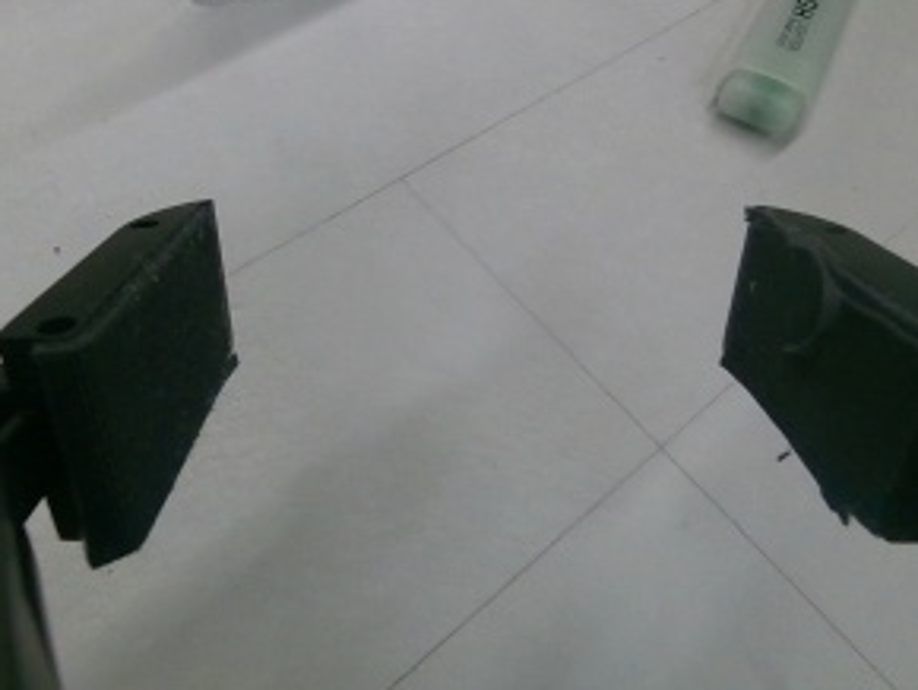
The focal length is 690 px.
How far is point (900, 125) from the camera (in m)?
0.201
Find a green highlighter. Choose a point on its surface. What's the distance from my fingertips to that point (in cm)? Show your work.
Where the fingertips would meet: pixel (464, 280), depth ≈ 10.8 cm
Green highlighter: pixel (802, 26), depth ≈ 19.8 cm
Ahead = object depth - fingertip depth = 19.8 - 10.8 = 9.0 cm
Right of the fingertips ≈ 10.2 cm
Down from the fingertips ≈ -7.8 cm
Straight-line distance = √(ahead² + right² + down²) = √(9.0² + 10.2² + (-7.8)²) = 15.7 cm
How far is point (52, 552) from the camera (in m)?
0.127
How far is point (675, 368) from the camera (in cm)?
15.6
